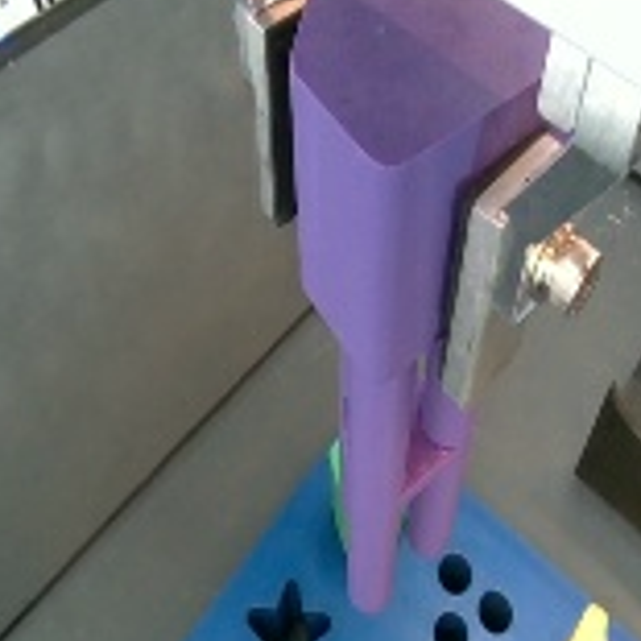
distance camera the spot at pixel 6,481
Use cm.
It's roughly 39.5 centimeters from the lens.
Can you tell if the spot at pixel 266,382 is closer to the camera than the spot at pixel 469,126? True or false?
false
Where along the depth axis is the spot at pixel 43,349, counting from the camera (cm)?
Roughly 40.9 centimeters from the viewpoint.
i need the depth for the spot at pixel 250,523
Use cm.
Approximately 42.5 centimeters.
